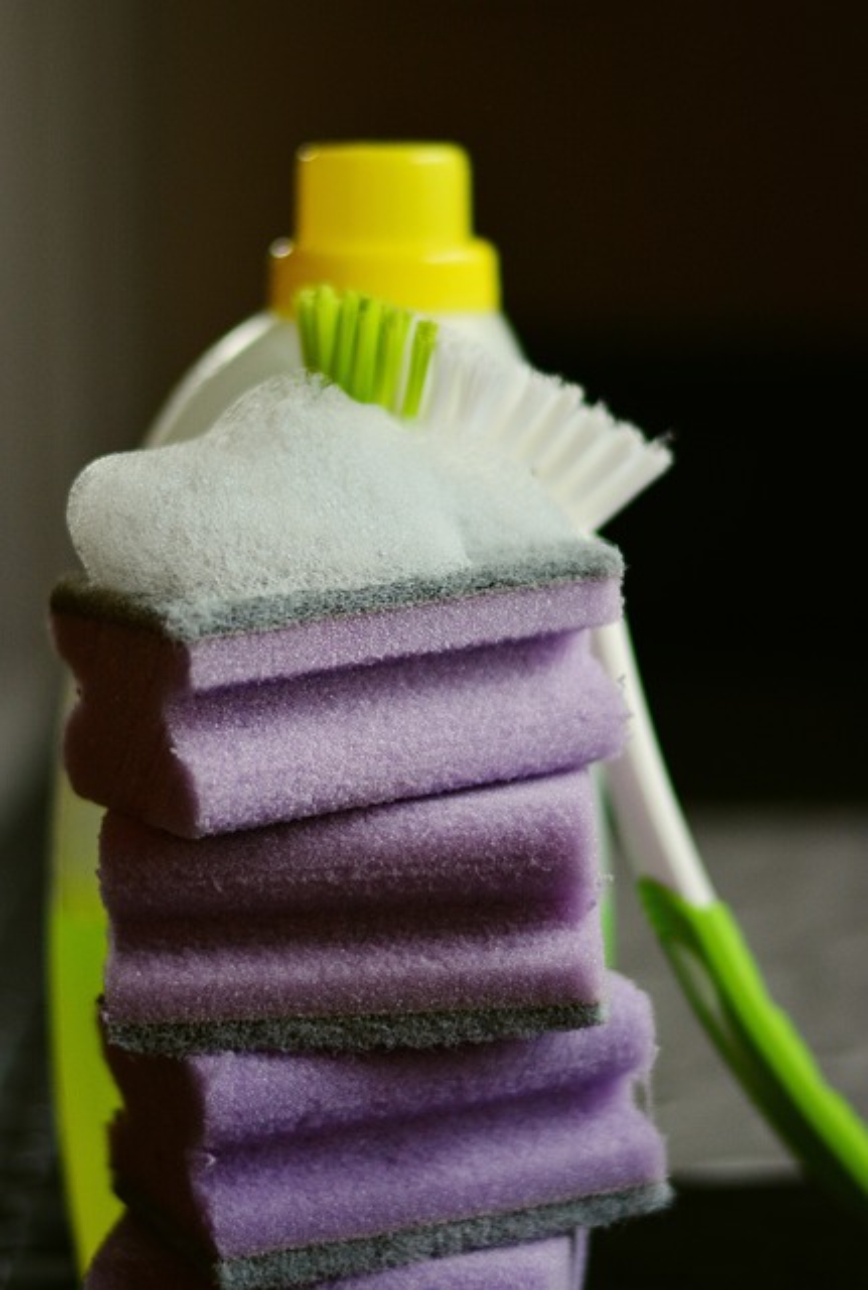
Q: From this vantage point, how far off is pixel <399, 162>?
A: ~63.5 cm.
Q: Which one's further back, the cleaning brush seen at <480, 400> or the purple sponge seen at <335, 704>?
A: The cleaning brush.
Q: Is pixel <246, 351> at less than 30 cm from the camera?
A: No.
Q: Is the gap between the camera and the sponge with grooved edge seen at <359, 926> smaller than 80 cm?
A: Yes.
Q: Which one is closer to the lens, the yellow bottle cap or pixel <198, 787>, in this image?
A: Pixel <198, 787>.
Q: distance from camera to the detergent bottle?
A: ~63.6 cm.
Q: If you stretched a string from the yellow bottle cap seen at <387, 228> straight to the purple sponge seen at <335, 704>, how long would it be?
A: ~18.6 cm.
